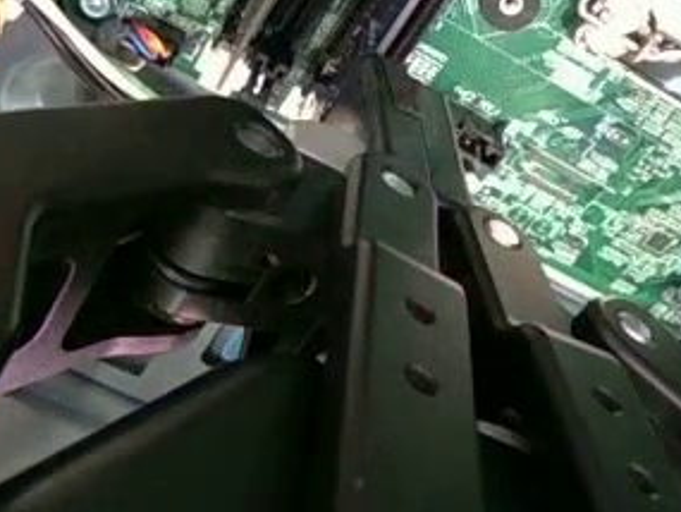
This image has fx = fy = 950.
The spot at pixel (x=170, y=92): more than 26 centimeters from the lens or not?
A. No
B. Yes
A. No
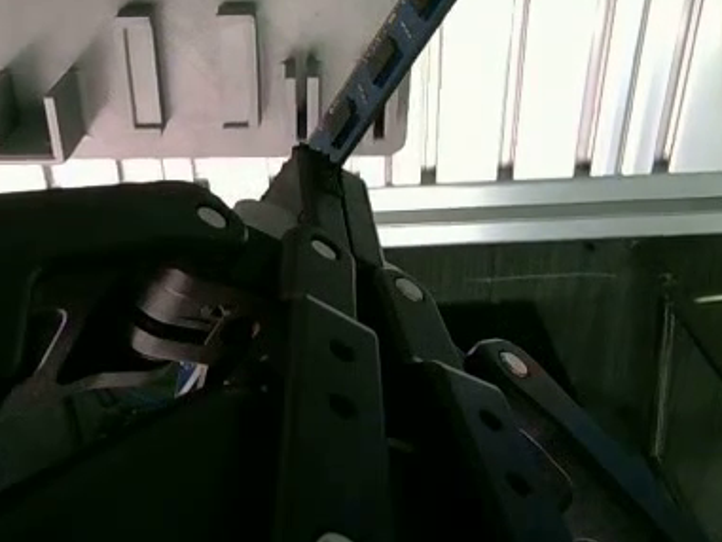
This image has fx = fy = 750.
The spot at pixel (x=556, y=84): more than 20 centimeters from the lens or not?
A. Yes
B. No
A. Yes
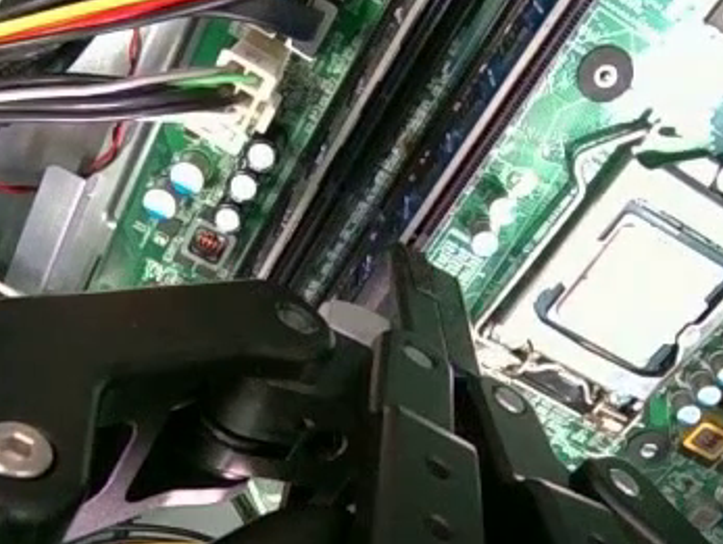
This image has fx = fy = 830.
The spot at pixel (x=336, y=482): more than 4.7 centimeters from the lens or not?
A. No
B. Yes
B. Yes
